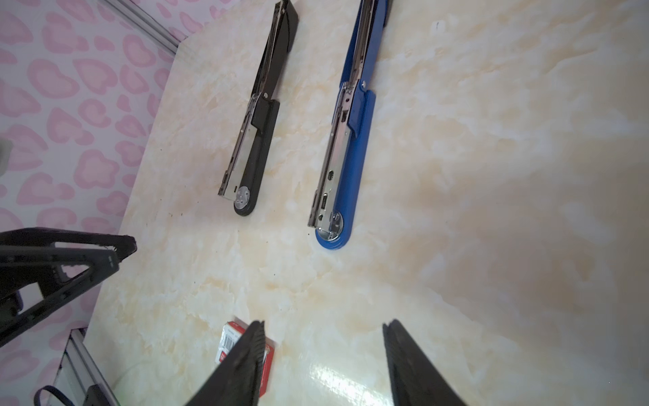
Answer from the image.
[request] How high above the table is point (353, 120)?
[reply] It's 0.022 m up.
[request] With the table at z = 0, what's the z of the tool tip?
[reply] The drop is 0.104 m.
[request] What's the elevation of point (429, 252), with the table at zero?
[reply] It's 0.000 m up.
